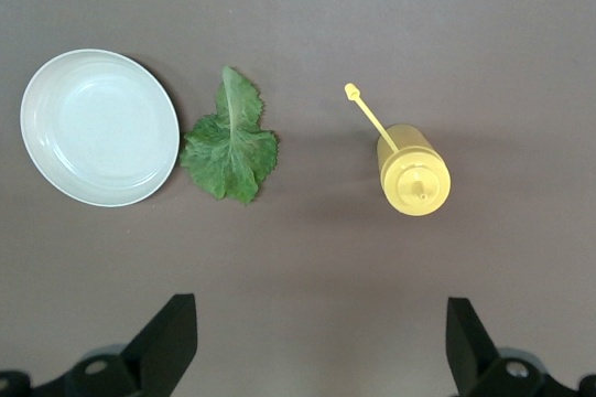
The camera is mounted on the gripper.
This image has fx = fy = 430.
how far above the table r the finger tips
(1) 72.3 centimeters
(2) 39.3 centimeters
2
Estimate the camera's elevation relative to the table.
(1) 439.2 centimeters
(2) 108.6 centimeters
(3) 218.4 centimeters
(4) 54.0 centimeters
4
